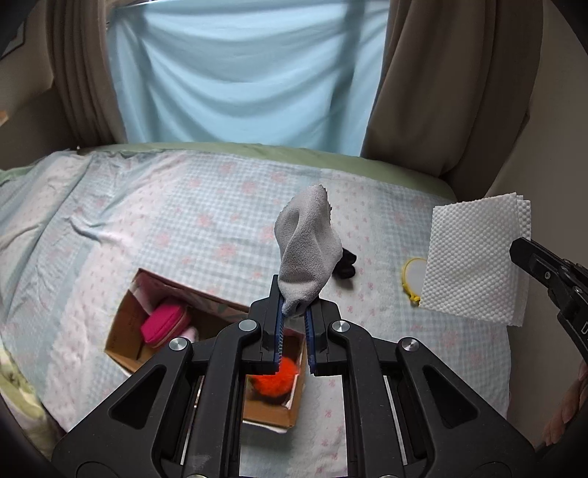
Measured from the camera, the spot at pixel 243,359 is 6.6 cm away.
Measured from the camera, the spot at pixel 314,381 is 33.5 cm away.
Measured from the camera, the spot at pixel 375,107 is 66.9 cm away.
Measured from the camera, the spot at pixel 352,114 is 86.2 cm away.
Measured from the camera, the spot at pixel 184,87 is 81.4 cm away.
